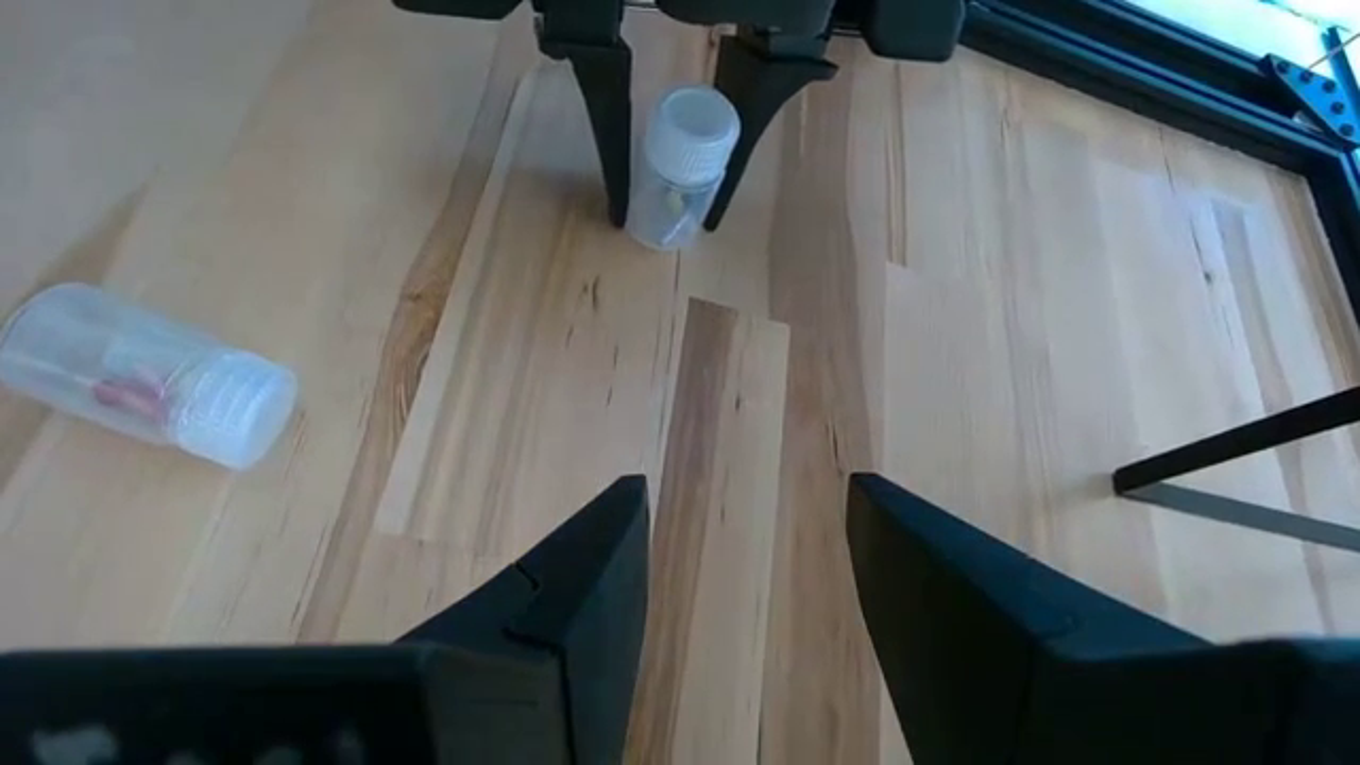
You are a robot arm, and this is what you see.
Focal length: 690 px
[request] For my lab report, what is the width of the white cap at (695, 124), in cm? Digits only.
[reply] 2.7
